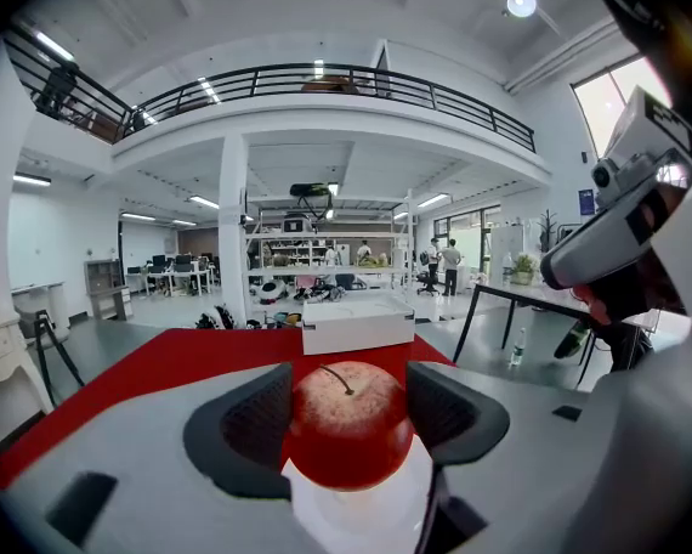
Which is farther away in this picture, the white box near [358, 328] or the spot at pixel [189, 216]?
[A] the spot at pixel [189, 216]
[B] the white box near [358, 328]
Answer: [A]
